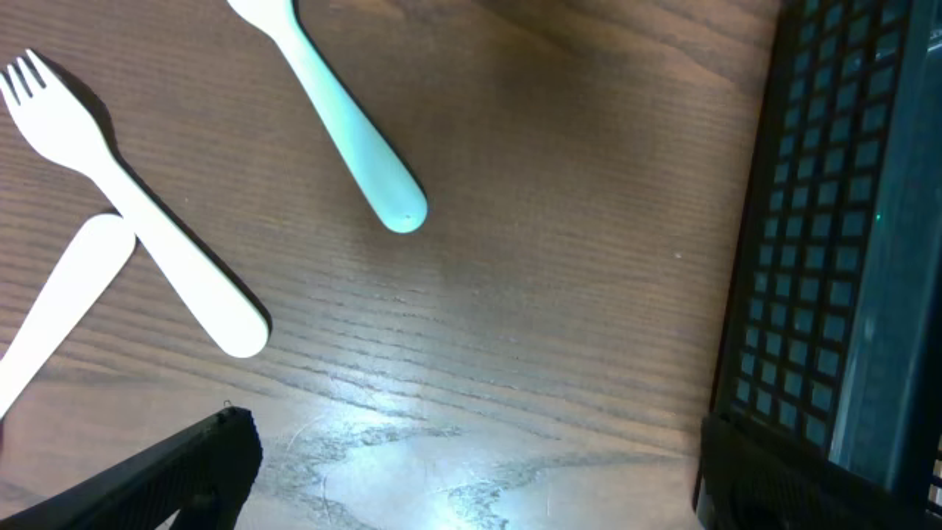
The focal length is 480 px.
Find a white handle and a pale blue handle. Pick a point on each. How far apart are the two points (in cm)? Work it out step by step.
White handle: pixel (96, 255), depth ≈ 20.7 cm
Pale blue handle: pixel (393, 193), depth ≈ 21.4 cm
Difference across the image ≈ 13.3 cm
Depth difference = 21.4 - 20.7 = 0.7 cm
Distance = sqrt(difference across the image^2 + depth difference^2) = sqrt(13.3^2 + 0.7^2) = 13.3 cm
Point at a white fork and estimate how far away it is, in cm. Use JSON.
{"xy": [53, 119], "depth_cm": 19.9}
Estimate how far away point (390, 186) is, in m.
0.214
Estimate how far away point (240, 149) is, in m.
0.213
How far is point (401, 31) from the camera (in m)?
0.216
